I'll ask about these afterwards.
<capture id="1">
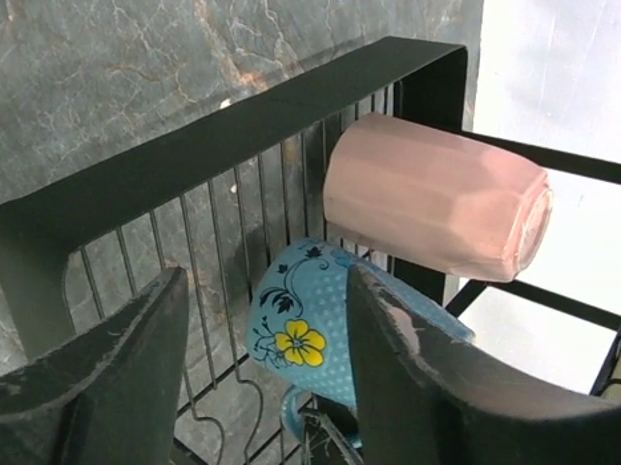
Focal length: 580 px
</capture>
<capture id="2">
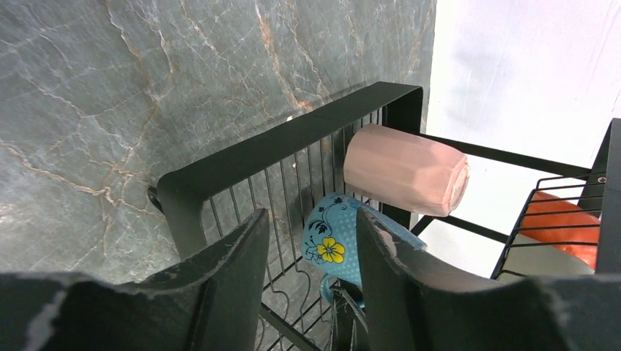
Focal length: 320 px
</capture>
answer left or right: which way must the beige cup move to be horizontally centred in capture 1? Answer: Left.
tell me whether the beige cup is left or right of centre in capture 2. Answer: Right.
